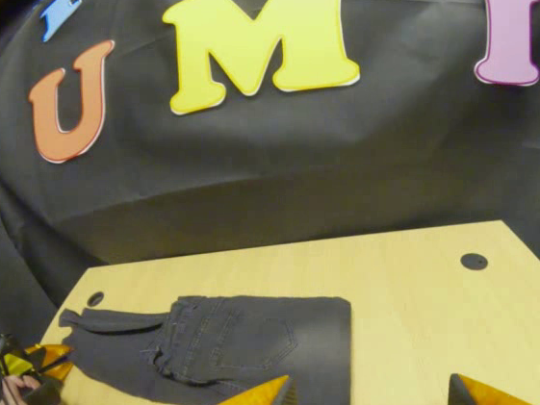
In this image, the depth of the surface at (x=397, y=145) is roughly 20.5 in.
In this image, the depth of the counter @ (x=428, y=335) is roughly 13.7 in.
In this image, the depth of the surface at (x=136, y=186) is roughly 25.3 in.
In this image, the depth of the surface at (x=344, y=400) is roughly 11.3 in.
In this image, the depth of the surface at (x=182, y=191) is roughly 24.9 in.
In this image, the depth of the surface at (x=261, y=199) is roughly 24.3 in.
